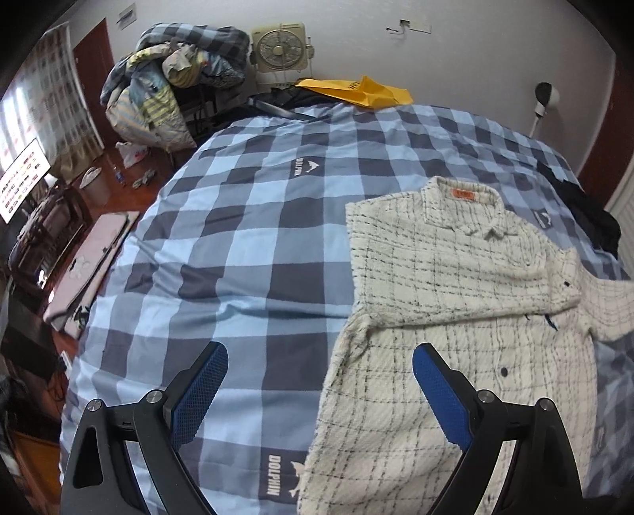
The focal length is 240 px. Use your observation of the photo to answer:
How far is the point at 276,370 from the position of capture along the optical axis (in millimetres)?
276

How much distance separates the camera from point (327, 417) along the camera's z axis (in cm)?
22.3

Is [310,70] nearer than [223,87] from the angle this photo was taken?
No

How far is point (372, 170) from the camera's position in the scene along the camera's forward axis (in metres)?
0.493

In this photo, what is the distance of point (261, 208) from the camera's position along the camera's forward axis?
0.437 meters

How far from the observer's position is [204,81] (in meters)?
0.947

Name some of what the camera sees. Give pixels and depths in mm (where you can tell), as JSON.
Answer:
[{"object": "yellow bag", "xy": [356, 91], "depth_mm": 637}, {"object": "fan", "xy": [279, 48]}, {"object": "blue checked bedspread", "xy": [253, 246], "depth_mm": 387}, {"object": "black garment", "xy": [591, 218]}]

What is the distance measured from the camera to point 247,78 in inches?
51.12

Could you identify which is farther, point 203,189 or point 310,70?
point 310,70

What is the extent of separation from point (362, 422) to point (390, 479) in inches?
3.11

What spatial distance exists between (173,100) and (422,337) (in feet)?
4.882

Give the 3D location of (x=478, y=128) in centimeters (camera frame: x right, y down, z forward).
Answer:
(56.4, -52.7, 62.7)

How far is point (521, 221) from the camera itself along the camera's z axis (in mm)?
404

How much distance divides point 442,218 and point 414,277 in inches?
5.77

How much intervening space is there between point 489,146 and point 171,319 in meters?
0.990

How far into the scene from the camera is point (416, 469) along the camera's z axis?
0.622 ft

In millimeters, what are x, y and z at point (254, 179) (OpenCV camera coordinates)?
(-146, -208, 492)

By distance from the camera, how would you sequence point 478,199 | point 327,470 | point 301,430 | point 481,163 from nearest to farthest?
point 327,470 < point 301,430 < point 478,199 < point 481,163
